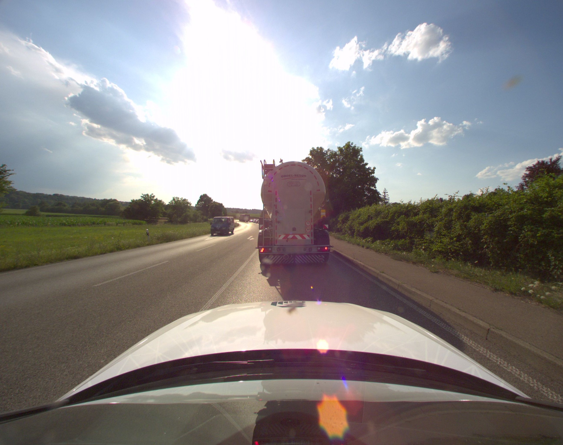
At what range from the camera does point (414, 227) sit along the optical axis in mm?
8787

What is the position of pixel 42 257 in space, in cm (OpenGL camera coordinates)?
(-915, -135, -794)

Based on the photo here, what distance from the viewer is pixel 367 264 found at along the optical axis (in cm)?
682

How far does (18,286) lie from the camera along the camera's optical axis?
5138 mm

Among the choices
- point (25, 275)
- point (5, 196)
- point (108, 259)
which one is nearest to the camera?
point (25, 275)

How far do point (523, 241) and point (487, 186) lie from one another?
333 cm

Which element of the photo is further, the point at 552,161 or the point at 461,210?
the point at 552,161

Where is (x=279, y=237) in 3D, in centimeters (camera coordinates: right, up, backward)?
(-20, -54, -724)

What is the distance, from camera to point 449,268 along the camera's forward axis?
5.75 metres

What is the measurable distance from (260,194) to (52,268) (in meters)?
7.44

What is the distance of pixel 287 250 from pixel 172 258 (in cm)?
520

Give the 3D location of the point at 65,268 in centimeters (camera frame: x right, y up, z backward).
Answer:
(-746, -156, -714)

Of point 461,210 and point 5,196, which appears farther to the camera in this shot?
point 5,196

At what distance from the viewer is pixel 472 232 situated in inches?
240

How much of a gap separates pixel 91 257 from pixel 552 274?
1477 cm

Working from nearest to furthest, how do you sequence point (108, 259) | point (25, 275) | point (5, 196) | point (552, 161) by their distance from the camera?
point (25, 275) < point (108, 259) < point (552, 161) < point (5, 196)

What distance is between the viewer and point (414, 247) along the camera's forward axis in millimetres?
7367

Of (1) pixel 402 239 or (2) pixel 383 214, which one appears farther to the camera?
(2) pixel 383 214

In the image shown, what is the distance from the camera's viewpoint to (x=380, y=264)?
6676 millimetres

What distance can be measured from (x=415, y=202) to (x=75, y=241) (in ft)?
65.9

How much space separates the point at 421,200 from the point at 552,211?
19.8ft

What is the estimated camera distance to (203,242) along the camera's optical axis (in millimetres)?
15837

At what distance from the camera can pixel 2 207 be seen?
2806 cm
